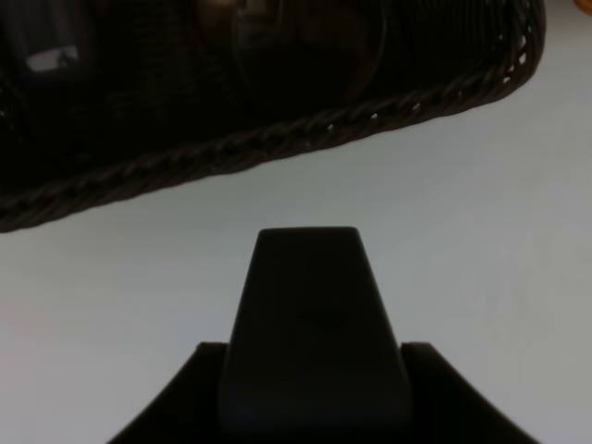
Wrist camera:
> What distance separates the spot at column 230, row 282 from the camera? Answer in inches. Tell me briefly.
The spot at column 230, row 282 sits about 13.6 in away.
> What depth does the camera see the spot at column 332, row 14 at? Answer in inches. Tell me briefly.
Its depth is about 12.8 in.
> What's the distance between the spot at column 54, row 400 and the spot at column 585, row 388? Answer in inches. Tell me briefly.
About 13.1 in apart.
